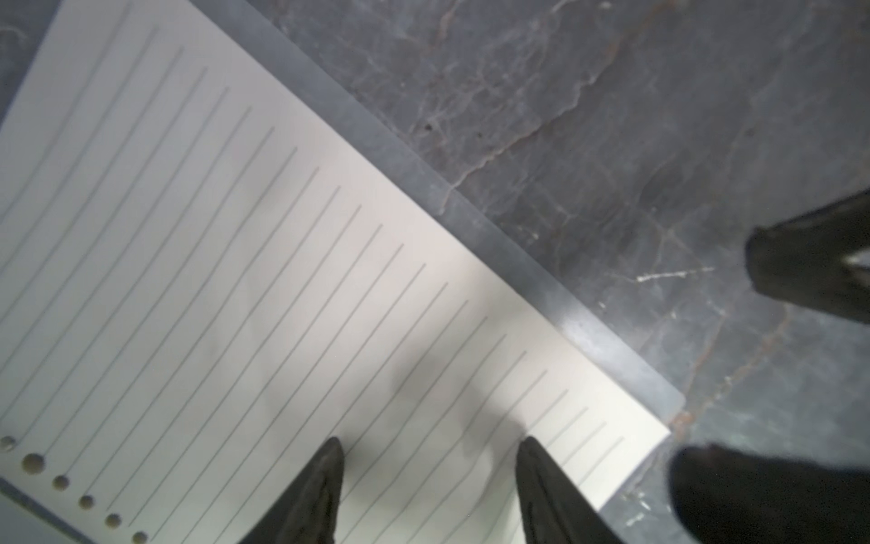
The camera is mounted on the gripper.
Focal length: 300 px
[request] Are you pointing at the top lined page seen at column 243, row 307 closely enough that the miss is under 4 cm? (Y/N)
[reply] N.
